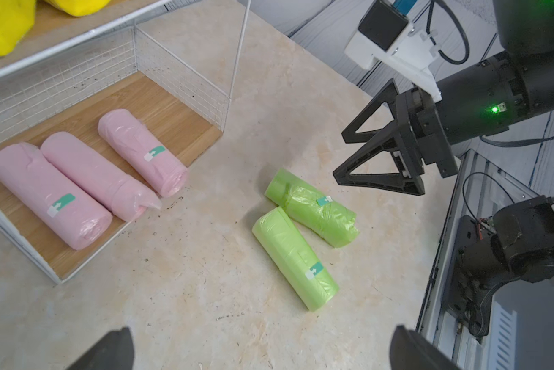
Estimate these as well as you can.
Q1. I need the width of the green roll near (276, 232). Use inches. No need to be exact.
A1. About 2 in

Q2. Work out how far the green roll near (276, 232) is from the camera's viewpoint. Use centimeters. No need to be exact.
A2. About 37 cm

